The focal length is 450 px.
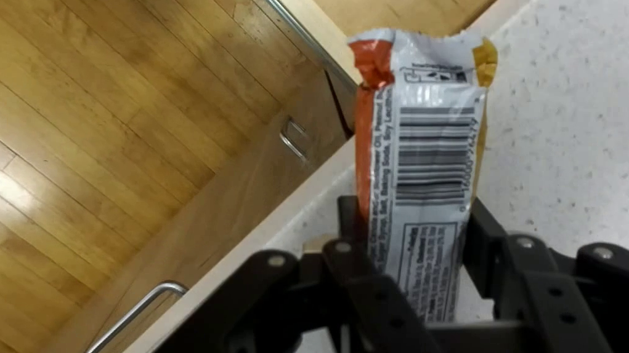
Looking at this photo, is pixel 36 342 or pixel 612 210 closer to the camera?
pixel 612 210

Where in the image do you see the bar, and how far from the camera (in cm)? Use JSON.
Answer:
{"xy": [435, 144], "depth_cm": 13.6}

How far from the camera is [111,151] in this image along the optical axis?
1071 mm

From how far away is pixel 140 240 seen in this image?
1.143 meters

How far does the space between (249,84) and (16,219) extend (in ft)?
2.194

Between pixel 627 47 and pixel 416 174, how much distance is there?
0.108 meters

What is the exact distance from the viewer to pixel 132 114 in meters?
1.042

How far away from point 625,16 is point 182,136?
3.241 ft

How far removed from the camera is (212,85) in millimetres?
1021

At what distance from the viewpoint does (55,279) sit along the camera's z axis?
1177 mm

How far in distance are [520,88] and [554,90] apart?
0.046ft

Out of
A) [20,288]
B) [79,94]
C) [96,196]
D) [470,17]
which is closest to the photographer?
[470,17]

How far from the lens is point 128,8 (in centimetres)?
96.8

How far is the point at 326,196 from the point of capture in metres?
0.191

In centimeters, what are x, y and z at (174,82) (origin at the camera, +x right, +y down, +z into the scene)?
(-31.4, -21.1, 101.9)

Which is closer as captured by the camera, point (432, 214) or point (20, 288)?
point (432, 214)

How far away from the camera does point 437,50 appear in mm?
135

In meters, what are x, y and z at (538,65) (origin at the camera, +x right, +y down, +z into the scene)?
(0.088, -0.044, 0.174)
